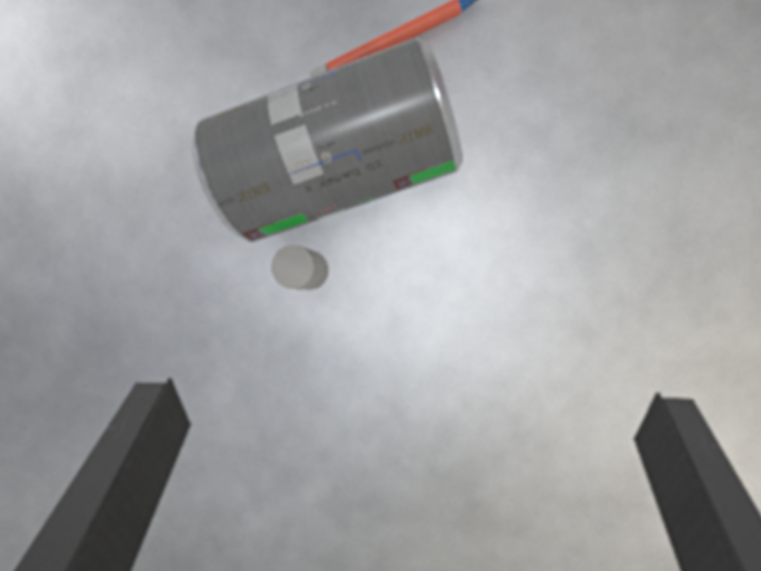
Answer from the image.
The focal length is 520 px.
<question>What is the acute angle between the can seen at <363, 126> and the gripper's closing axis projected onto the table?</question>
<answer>Around 19°</answer>
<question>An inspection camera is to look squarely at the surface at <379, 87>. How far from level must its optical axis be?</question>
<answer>Around 80°</answer>
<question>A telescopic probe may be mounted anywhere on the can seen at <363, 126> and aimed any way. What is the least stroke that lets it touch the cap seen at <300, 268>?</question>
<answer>Around 0.8 centimeters</answer>
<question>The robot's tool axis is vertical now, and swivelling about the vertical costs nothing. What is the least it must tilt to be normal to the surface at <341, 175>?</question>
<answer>Around 45°</answer>
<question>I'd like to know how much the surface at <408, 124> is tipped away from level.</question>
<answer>Around 25°</answer>
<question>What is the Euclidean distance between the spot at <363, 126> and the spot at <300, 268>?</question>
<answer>Around 8.0 centimeters</answer>
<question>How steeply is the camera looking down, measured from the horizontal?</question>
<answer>Around 81°</answer>
